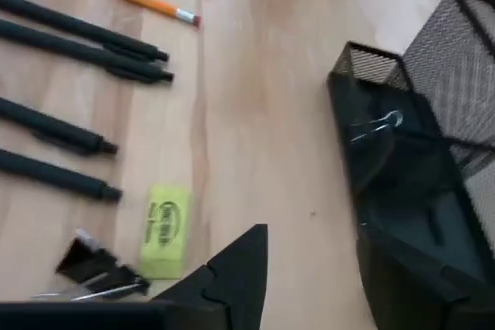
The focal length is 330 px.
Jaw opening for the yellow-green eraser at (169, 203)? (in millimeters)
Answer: About 21 millimeters.
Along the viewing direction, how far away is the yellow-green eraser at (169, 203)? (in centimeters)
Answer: About 17.5 centimeters.
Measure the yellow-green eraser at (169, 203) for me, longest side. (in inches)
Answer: About 2.0 inches.
